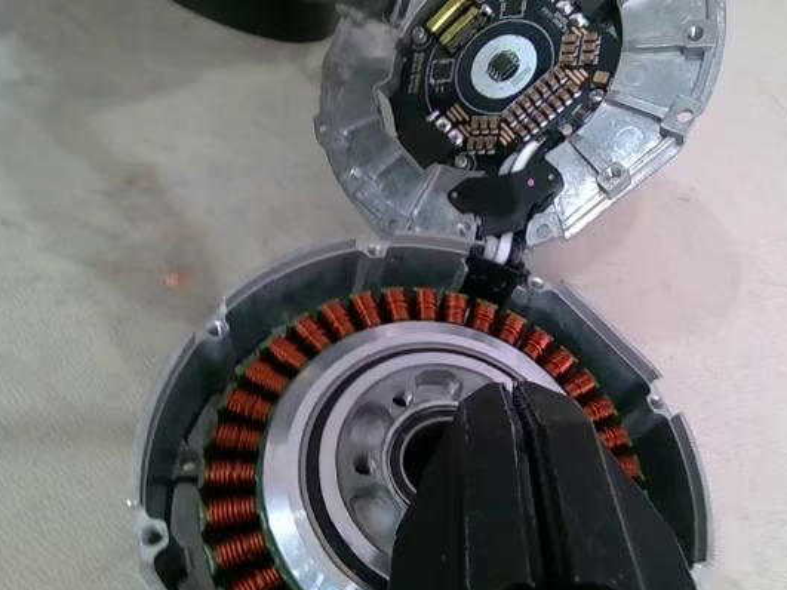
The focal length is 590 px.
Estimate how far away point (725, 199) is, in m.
0.192
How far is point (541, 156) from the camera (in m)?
0.120
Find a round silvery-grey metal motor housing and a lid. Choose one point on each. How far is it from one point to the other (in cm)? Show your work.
Round silvery-grey metal motor housing: at (660, 89), depth ~ 11.3 cm
Lid: at (495, 122), depth ~ 12.7 cm
Difference in the image plane ~ 3.1 cm
Depth difference = 12.7 - 11.3 = 1.4 cm
Straight-line distance = sqrt(difference in the image plane**2 + depth difference**2) = sqrt(3.1**2 + 1.4**2) = 3.4 cm
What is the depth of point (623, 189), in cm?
11.5
